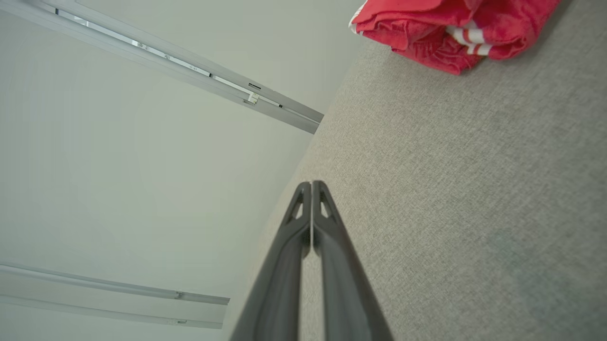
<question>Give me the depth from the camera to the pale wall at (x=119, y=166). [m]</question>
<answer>Approximately 0.748 meters.</answer>
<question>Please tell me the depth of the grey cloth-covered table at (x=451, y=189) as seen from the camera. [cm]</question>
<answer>Approximately 16.0 centimeters.</answer>
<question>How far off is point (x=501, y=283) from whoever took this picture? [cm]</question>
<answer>Approximately 12.1 centimeters.</answer>
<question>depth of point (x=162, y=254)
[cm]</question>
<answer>Approximately 96.6 centimeters.</answer>
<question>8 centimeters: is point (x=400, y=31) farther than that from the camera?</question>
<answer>Yep.</answer>
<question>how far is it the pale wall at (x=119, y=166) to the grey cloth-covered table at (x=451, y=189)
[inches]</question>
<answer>Approximately 36.1 inches.</answer>
